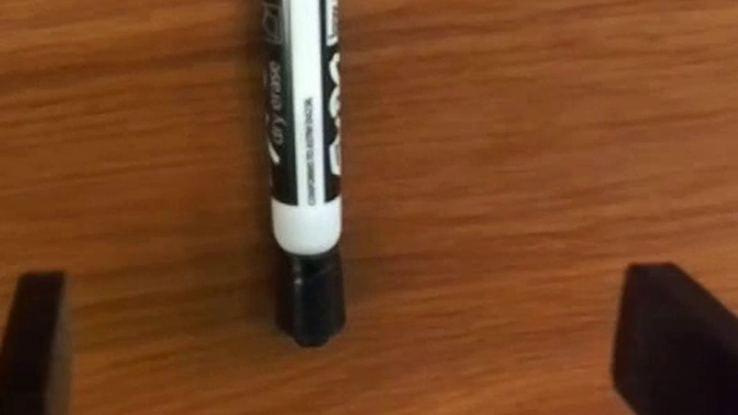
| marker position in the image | (303, 97) |
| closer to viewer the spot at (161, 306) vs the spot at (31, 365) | The spot at (31, 365) |
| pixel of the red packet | Not in the image |
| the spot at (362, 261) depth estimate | 11.1 inches |
